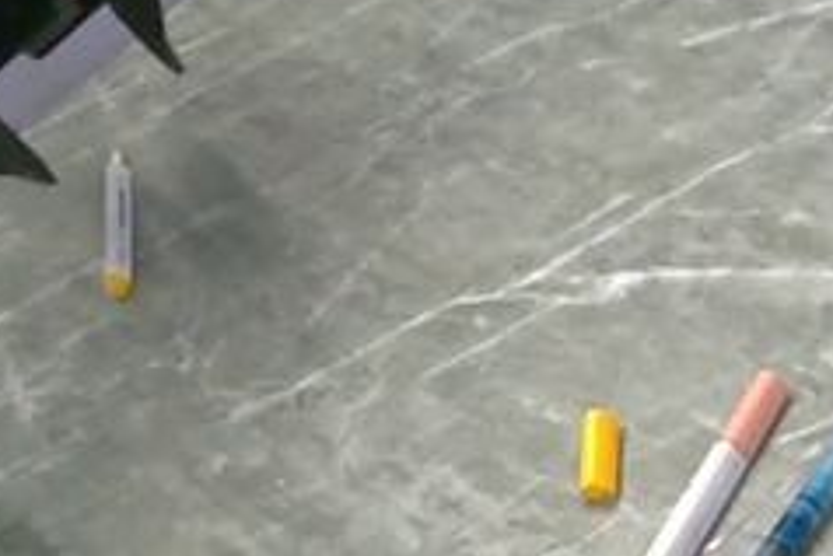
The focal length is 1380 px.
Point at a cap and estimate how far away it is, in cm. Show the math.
Position in the image: (600, 452)
Endpoints: (602, 410), (602, 508)
Size in the image = 508 - 410 = 98 px
True size: about 3.4 cm
Distance = focal length * true size / size in the image = 1380 * 3.4 / 98 = 47.9 cm
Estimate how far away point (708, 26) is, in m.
0.579
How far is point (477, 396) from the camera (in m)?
0.514
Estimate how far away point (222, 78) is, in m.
0.722
